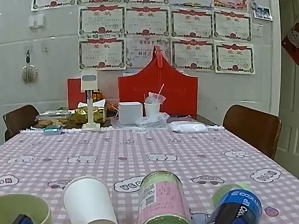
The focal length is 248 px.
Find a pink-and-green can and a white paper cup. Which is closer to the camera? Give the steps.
Pink-and-green can: at (163, 217), depth ≈ 25.7 cm
White paper cup: at (93, 213), depth ≈ 28.6 cm
Compare the depths: 25.7 < 28.6
Closer to the camera: pink-and-green can
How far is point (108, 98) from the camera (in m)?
1.42
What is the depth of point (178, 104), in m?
1.24
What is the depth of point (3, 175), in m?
0.52
